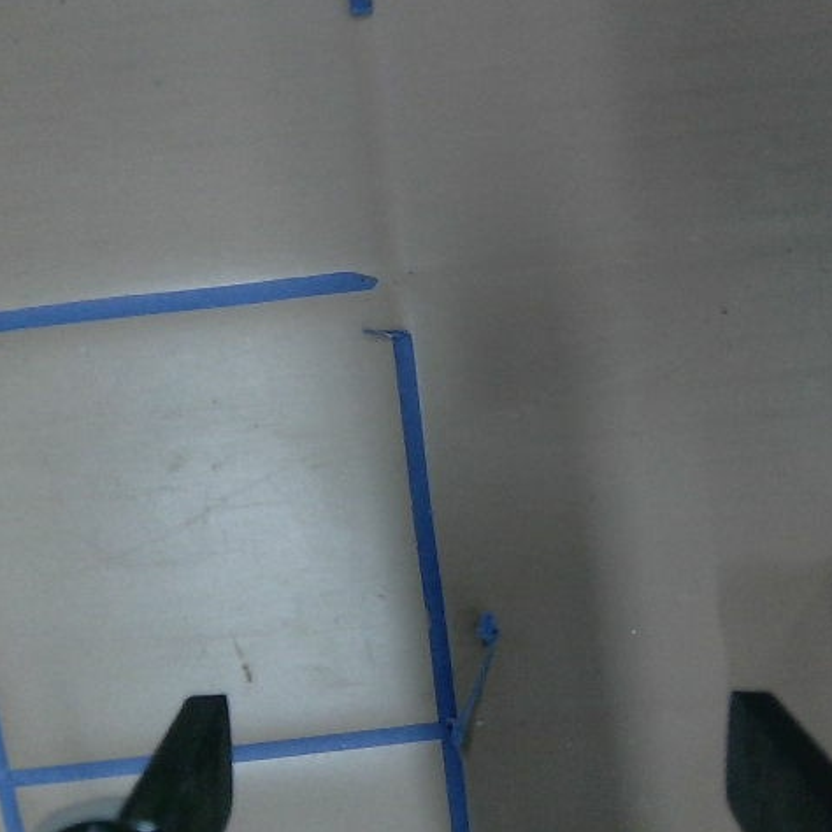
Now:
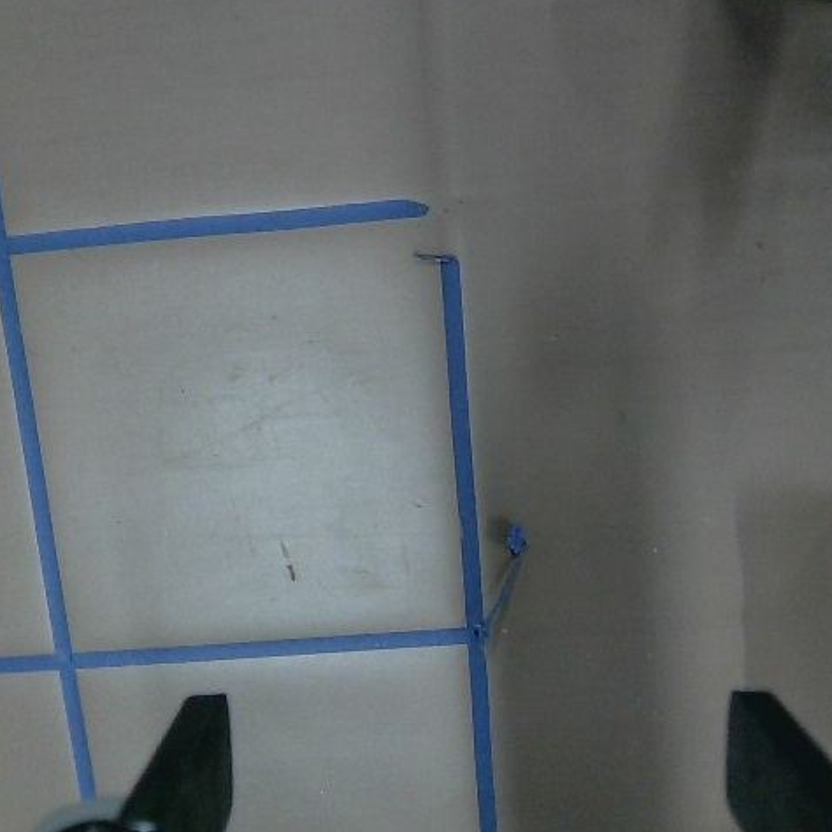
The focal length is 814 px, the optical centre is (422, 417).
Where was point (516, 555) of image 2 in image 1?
[488, 644]
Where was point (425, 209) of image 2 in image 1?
[373, 282]
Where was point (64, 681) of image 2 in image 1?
[2, 802]
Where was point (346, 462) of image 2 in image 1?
[300, 553]
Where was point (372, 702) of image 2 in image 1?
[339, 807]
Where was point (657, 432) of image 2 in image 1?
[628, 507]
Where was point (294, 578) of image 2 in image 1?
[250, 679]
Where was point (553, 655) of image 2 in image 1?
[530, 746]
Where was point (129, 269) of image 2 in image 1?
[54, 356]
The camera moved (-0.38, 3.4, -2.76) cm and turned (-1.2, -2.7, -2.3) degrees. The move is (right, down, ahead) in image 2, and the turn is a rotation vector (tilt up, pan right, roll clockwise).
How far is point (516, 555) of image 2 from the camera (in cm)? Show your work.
Match in image 1: (488, 644)
Lens distortion: small
With the camera's turn undone = (488, 644) rotated by (1.2, 2.7, 2.3) degrees = (517, 630)
Disparity in y = 630 − 555 = 75 px
Pixels from centre = 630 − 417 = 213 px
Depth = (focal length × move down − pixels from centre × move ahead) ÷ disparity = (814 × 3.4 − 213 × (-2.76)) ÷ 75 = (2767.6 − (-587.88)) ÷ 75 = 3355.48 ÷ 75 = 44.7 cm
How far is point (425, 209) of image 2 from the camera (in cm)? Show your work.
Match in image 1: (373, 282)
Lens distortion: small
With the camera's turn undone = (373, 282) rotated by (1.2, 2.7, 2.3) degrees = (417, 264)
Disparity in y = 264 − 209 = 55 px
Pixels from centre = 264 − 417 = -153 px
Depth = (focal length × move down − pixels from centre × move ahead) ÷ disparity = (814 × 3.4 − (-153) × (-2.76)) ÷ 55 = (2767.6 − 422.28) ÷ 55 = 2345.32 ÷ 55 = 42.6 cm
